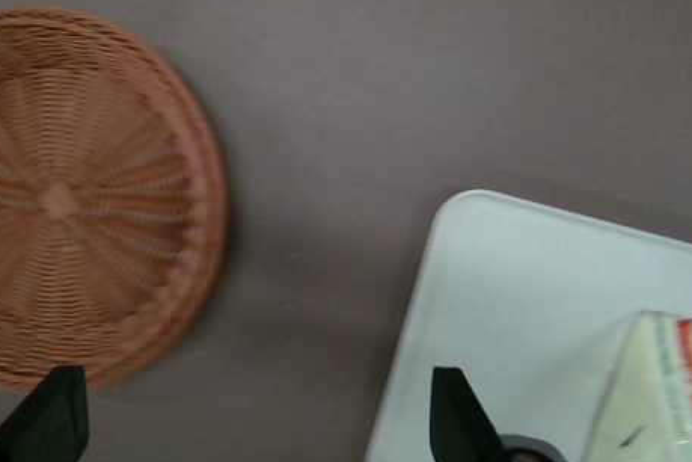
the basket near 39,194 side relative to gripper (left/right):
Left
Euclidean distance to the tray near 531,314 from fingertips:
35.7 centimeters
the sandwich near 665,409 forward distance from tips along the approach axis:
22.6 centimeters
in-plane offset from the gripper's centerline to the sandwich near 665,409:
Right: 26.8 centimeters / down: 14.6 centimeters
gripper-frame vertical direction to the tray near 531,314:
Down
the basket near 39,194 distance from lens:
47.7 centimeters
